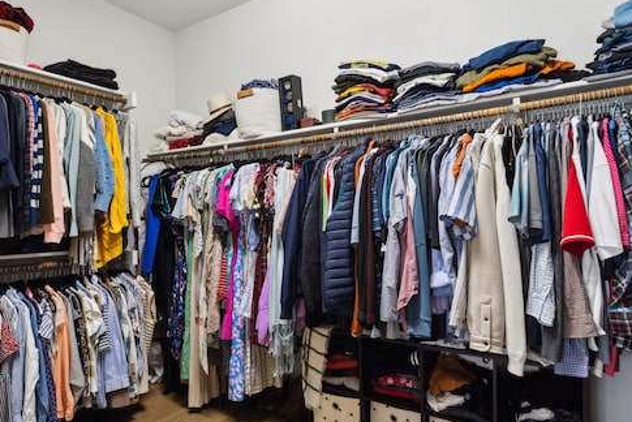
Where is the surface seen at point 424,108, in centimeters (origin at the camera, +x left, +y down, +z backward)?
(-50, -48, -205)

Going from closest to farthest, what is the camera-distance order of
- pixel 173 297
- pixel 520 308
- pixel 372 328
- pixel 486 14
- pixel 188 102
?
pixel 520 308, pixel 372 328, pixel 486 14, pixel 173 297, pixel 188 102

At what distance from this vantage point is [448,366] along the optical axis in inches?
81.7

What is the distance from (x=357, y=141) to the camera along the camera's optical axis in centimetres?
241

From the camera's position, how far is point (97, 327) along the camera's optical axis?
2233 millimetres

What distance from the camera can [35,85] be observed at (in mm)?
2446

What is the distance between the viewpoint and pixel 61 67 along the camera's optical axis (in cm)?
244

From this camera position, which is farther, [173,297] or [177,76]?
[177,76]

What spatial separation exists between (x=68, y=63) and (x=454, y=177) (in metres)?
2.27

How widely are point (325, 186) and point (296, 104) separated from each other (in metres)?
0.79

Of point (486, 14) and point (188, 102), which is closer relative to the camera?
point (486, 14)

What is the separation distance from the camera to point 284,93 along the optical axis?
260cm

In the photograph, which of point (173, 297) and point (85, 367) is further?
point (173, 297)

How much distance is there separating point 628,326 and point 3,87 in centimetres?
285

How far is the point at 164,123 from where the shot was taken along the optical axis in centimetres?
363

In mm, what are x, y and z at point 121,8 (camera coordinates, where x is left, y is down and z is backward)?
(1511, -1572, -3253)

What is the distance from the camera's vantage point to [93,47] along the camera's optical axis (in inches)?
121

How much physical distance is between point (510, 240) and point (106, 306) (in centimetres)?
208

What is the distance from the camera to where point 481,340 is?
1630 mm

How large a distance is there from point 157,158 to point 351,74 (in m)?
1.79

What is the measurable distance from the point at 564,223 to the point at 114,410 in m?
2.68

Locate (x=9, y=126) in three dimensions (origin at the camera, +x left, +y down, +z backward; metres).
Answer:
(1.48, -0.41, -1.98)

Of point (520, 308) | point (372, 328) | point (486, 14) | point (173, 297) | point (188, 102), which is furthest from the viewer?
point (188, 102)
